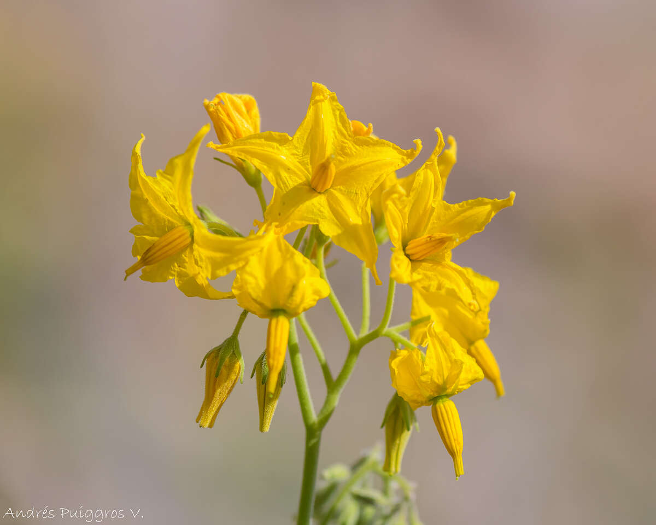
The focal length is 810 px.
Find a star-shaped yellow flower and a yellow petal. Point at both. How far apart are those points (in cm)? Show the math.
Star-shaped yellow flower: pixel (324, 174), depth ~ 9.3 cm
Yellow petal: pixel (151, 197), depth ~ 9.7 cm
Offset in the image plane ~ 2.1 cm
Depth offset = 9.7 - 9.3 = 0.4 cm
Straight-line distance = sqrt(offset in the image plane**2 + depth offset**2) = sqrt(2.1**2 + 0.4**2) = 2.1 cm
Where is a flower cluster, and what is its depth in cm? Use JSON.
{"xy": [293, 275], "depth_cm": 8.9}
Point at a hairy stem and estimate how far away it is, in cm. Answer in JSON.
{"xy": [334, 298], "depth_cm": 9.9}
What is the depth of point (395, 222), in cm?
9.7
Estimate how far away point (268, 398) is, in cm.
9.3
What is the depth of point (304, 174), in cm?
9.7
